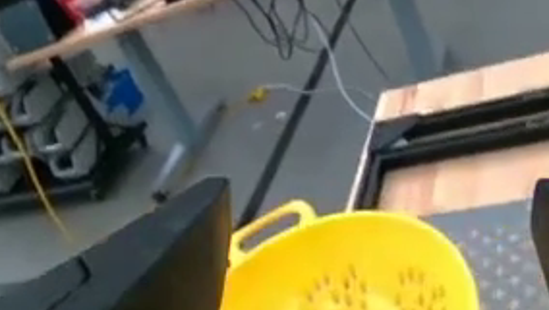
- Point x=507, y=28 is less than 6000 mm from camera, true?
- yes
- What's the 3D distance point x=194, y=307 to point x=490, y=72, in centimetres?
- 77.3 cm
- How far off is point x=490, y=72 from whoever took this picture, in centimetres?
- 79.4 cm
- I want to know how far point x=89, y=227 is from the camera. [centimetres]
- 283.7 cm
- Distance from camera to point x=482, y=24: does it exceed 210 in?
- no
